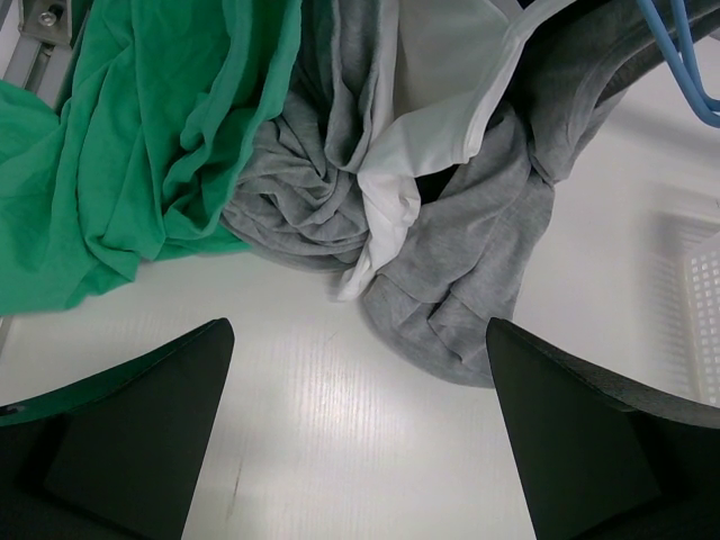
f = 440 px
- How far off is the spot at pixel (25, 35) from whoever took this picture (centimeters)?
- Maybe 32.8 centimeters.
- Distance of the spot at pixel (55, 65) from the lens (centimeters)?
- 32.6 centimeters, roughly.
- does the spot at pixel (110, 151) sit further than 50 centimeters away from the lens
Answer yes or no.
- no
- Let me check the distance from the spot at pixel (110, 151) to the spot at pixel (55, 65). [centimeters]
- Roughly 9.1 centimeters.
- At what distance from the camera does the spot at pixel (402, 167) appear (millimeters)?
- It's roughly 295 millimeters from the lens.
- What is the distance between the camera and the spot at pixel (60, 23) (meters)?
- Around 0.328 meters.
